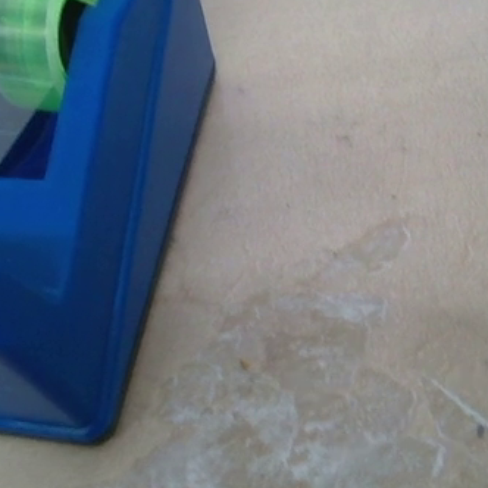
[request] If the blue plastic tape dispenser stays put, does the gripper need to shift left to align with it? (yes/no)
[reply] Yes
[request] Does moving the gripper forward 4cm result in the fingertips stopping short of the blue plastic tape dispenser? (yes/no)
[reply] No
